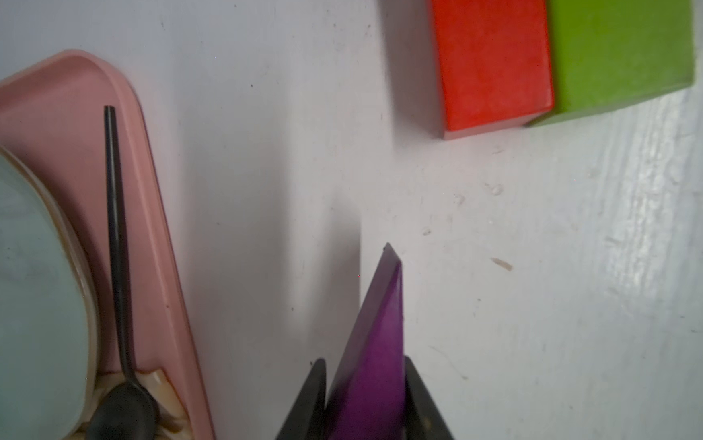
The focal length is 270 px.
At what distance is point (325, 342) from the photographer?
5.53 inches

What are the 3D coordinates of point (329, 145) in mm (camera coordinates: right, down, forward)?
(-10, -32, 123)

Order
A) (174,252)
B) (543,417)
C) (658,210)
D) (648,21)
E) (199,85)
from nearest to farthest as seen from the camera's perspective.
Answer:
(648,21) → (658,210) → (543,417) → (199,85) → (174,252)

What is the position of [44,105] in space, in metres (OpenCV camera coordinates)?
(-0.186, -0.065, 0.170)

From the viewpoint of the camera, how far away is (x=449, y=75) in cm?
7.9

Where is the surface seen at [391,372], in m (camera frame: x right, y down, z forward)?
(0.011, 0.040, 0.076)

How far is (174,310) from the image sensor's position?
0.160 meters

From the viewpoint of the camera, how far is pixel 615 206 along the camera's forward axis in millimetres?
94

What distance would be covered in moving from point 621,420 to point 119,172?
0.264 metres

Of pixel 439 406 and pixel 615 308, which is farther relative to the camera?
pixel 439 406

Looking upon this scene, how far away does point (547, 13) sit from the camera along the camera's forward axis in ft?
0.228

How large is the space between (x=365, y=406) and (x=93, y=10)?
229 mm

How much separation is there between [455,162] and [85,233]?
220 millimetres

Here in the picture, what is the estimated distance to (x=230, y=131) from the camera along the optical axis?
13.9 centimetres

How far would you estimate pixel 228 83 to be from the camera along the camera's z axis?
135 millimetres

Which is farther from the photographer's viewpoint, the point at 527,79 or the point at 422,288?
the point at 422,288

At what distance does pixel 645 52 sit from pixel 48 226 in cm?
27.8

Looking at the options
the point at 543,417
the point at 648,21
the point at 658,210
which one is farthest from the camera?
the point at 543,417

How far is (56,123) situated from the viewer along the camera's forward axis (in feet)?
0.556

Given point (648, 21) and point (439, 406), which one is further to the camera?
point (439, 406)

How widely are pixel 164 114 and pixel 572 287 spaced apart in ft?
0.682

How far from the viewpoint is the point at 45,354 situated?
19.5 centimetres

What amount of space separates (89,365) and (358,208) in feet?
0.577
